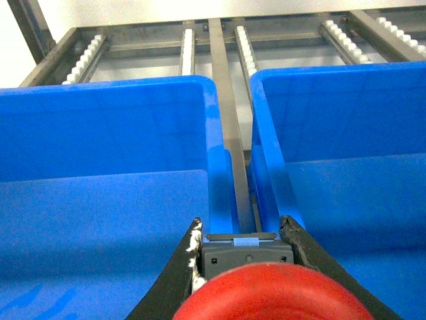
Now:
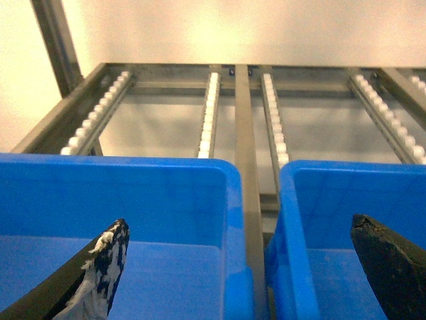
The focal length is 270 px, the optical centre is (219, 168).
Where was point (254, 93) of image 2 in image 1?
[229, 47]
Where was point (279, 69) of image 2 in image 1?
[252, 21]
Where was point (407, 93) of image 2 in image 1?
[373, 32]
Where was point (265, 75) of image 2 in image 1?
[238, 27]
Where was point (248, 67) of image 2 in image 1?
[221, 20]
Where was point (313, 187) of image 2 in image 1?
[281, 94]
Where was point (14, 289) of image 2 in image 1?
[21, 222]
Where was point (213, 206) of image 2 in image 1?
[195, 124]
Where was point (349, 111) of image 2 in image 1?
[322, 59]
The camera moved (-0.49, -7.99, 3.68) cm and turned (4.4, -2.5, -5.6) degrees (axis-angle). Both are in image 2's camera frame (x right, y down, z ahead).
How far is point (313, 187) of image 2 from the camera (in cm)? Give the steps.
Match in image 1: (281, 94)
Lens distortion: small
Without the rotation = (281, 94) rotated by (-4.4, 2.5, 5.6) degrees = (298, 122)
Disparity in y = 122 - 187 = -65 px
Pixels from centre = 122 - 168 = -46 px
Depth = (focal length * move down - pixels from centre * move ahead) / disparity = (270 * (-7.99) - (-46) * 3.68) / (-65) = (-2157.3 - (-169.28)) / (-65) = -1988.02 / (-65) = 30.6 cm
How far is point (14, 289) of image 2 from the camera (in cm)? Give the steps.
Match in image 1: (21, 222)
Lens distortion: small
Without the rotation = (21, 222) rotated by (-4.4, 2.5, 5.6) degrees = (31, 223)
Disparity in y = 223 - 289 = -66 px
Pixels from centre = 223 - 168 = 55 px
Depth = (focal length * move down - pixels from centre * move ahead) / disparity = (270 * (-7.99) - 55 * 3.68) / (-66) = (-2157.3 - 202.4) / (-66) = -2359.7 / (-66) = 35.8 cm
